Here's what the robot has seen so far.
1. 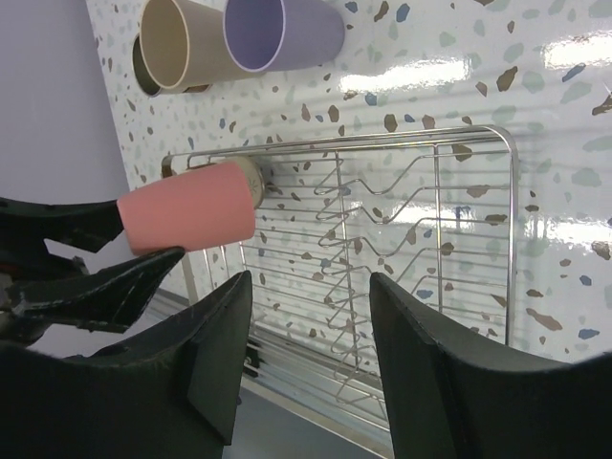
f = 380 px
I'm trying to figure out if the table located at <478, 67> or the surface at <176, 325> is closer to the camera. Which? surface at <176, 325>
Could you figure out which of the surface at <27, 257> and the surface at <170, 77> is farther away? surface at <170, 77>
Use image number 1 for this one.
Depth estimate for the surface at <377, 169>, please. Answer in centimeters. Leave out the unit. 40.6
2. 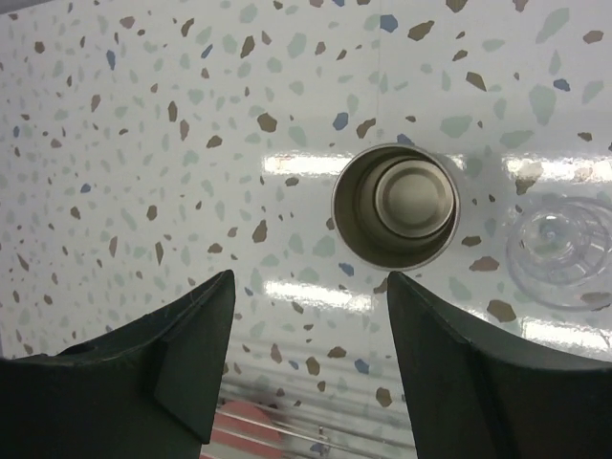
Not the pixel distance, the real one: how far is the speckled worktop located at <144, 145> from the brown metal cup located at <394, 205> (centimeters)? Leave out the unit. 28.4
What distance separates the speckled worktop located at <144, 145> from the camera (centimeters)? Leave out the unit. 40.5
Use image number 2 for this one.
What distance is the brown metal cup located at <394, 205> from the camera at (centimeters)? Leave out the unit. 27.8
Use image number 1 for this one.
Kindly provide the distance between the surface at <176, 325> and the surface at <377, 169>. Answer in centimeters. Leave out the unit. 34.4
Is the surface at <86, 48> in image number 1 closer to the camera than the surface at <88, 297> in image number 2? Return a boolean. False
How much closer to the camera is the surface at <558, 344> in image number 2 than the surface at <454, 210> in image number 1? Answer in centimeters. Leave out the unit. 9.1
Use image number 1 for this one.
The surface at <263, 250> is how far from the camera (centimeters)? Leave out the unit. 56.4
